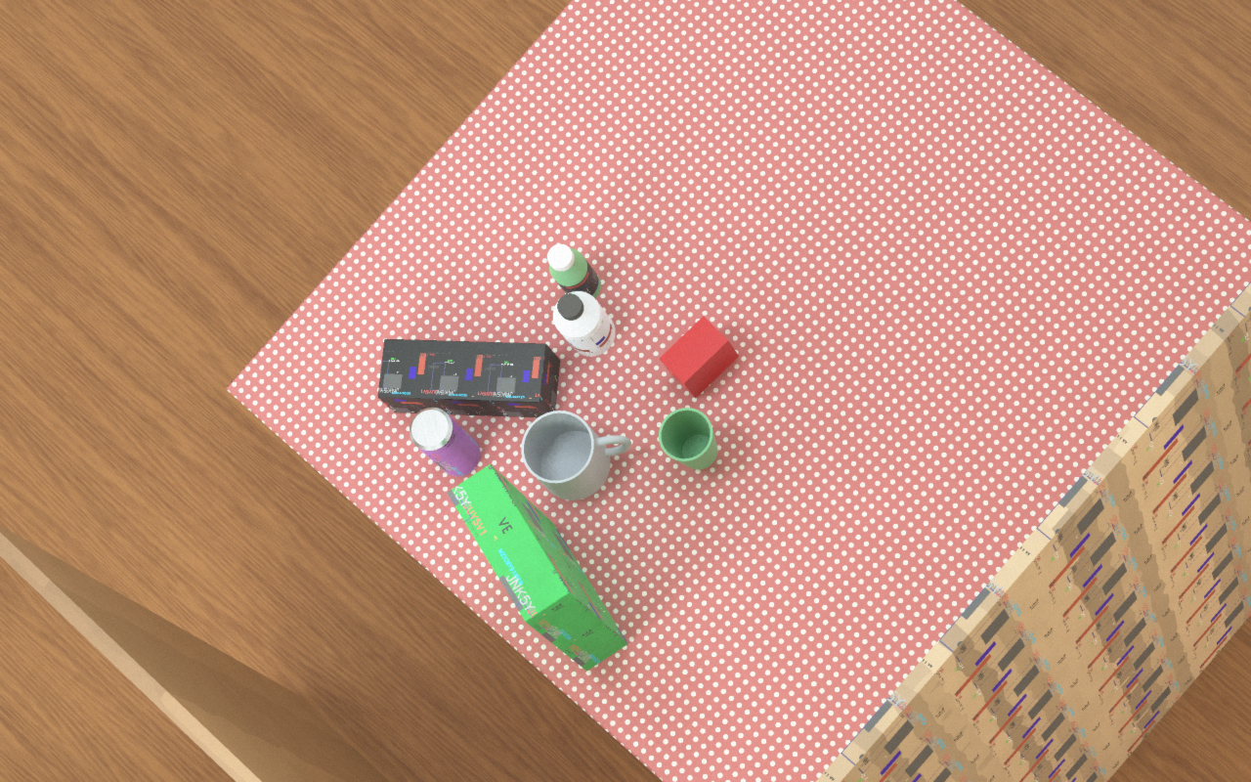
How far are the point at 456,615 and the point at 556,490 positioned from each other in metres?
1.047

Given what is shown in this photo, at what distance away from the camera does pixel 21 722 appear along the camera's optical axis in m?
5.015

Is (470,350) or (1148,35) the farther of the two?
(1148,35)

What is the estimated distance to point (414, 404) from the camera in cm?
396.8

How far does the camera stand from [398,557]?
4950 millimetres

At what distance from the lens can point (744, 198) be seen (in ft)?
13.101

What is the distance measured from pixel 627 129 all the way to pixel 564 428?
393 mm

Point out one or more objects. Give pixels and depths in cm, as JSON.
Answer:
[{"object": "bottle", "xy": [573, 271], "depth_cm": 391.1}, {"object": "cup", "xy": [688, 438], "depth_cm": 392.2}]

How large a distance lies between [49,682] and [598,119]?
150.4 cm

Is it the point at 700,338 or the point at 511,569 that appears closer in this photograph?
the point at 511,569

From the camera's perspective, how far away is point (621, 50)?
408.3 centimetres

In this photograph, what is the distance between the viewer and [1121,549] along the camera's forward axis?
146.45 inches

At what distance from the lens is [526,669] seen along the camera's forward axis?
4858mm

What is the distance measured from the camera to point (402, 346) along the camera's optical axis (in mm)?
3963

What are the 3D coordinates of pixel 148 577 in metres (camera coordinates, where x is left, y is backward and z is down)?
(0.735, -5.033, 0.287)

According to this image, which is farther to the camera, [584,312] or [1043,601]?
[584,312]

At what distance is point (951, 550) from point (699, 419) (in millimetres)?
335

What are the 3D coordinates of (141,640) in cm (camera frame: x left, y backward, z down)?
(58.8, -396.7, 30.3)
